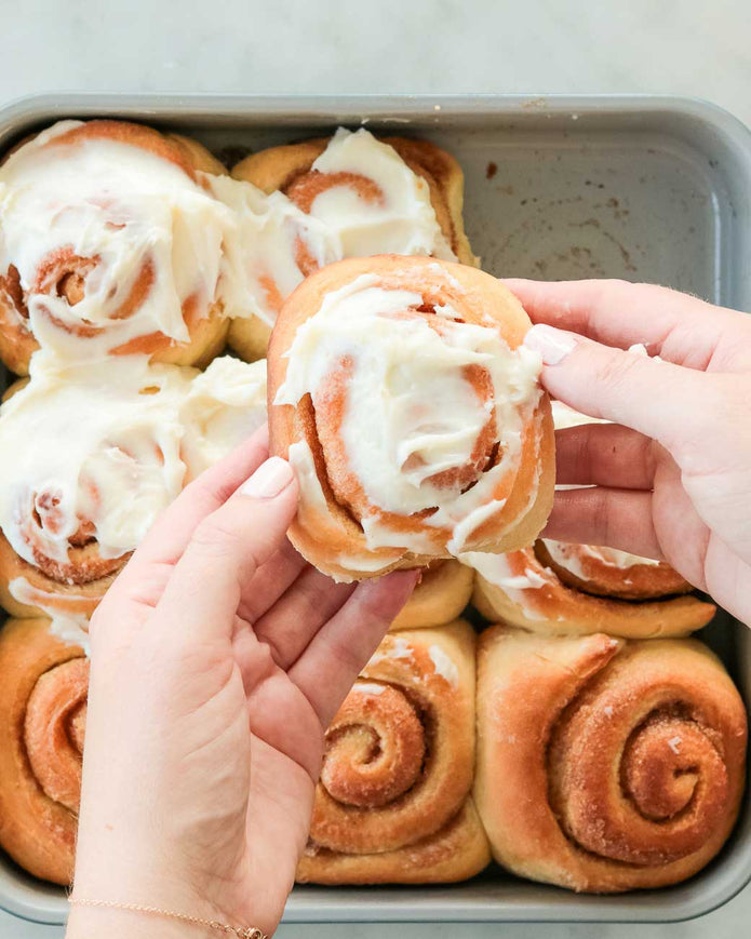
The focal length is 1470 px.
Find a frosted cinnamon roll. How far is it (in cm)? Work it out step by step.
Pixel: (407, 414)
Opposite edges: (375, 258), (437, 557)
Size in the image = √((437 - 375)² + (557 - 258)²) = 305 px
Physical size ≈ 8.3 cm
Distance = focal length × physical size / size in the image = 1470 × 8.3 / 305 = 40.0 cm
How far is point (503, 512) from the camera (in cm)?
40.2
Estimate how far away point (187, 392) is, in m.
0.529
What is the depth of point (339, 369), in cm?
39.7
